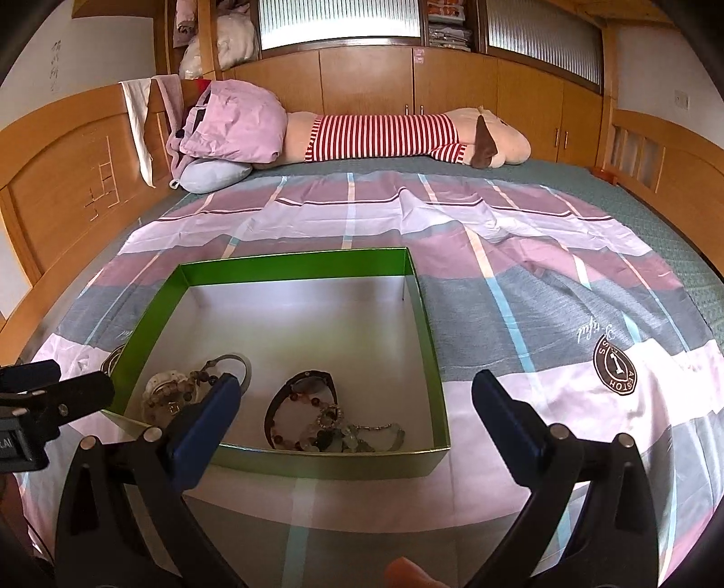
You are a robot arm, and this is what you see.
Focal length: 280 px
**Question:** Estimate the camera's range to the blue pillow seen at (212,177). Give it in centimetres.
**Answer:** 70.4

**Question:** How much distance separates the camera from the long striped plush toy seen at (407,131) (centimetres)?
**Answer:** 82.6

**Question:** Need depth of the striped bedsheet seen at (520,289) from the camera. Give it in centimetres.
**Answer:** 31.7

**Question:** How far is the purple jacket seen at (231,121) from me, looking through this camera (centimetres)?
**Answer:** 65.1

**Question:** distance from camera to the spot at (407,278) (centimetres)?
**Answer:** 28.4

